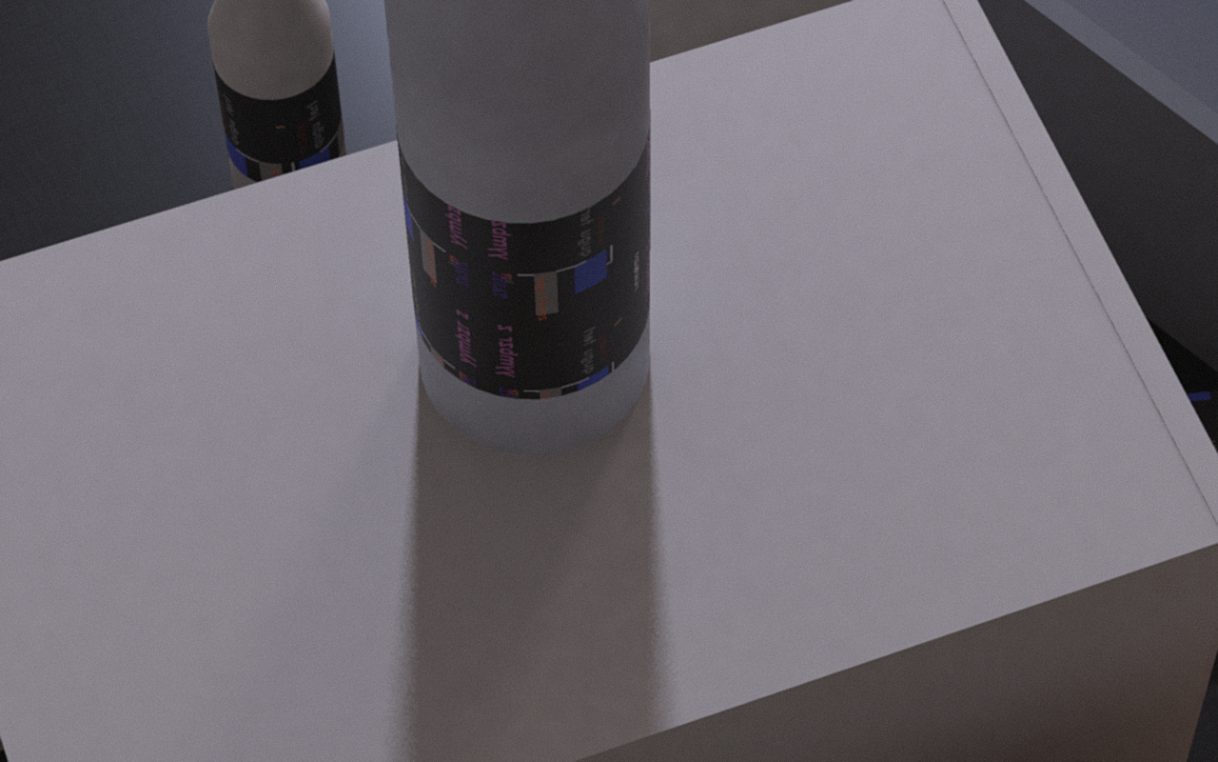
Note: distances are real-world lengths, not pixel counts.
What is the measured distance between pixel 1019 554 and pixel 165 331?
336 mm

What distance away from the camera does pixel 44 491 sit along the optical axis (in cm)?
140.7

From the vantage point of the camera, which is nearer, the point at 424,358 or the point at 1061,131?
the point at 424,358

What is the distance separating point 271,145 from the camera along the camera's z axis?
187.6 centimetres

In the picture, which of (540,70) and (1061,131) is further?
(1061,131)

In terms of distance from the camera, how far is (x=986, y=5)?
1831 millimetres

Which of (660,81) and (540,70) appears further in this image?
(660,81)

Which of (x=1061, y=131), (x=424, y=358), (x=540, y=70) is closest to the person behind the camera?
(x=540, y=70)

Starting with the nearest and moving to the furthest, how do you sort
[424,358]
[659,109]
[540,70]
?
[540,70] → [424,358] → [659,109]

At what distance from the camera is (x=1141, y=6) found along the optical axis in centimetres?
200.9

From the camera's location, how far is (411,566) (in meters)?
1.39

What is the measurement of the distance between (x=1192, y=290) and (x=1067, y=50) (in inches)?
5.64

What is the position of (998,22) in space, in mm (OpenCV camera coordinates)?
(190, -174, 1833)

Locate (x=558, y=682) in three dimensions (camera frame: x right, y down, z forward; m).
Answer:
(-0.018, 0.109, 1.363)

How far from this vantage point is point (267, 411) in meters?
1.42

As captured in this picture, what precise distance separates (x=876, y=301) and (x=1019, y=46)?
0.42 metres

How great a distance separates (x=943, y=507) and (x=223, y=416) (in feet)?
0.90

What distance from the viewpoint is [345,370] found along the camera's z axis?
4.703ft

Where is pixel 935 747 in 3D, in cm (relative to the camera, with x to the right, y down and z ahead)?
(12.6, 14.1, 145.3)

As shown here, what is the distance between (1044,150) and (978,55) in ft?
0.17

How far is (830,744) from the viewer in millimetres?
1415

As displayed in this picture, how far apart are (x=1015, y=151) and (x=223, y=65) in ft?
1.64

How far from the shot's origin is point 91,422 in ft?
4.67
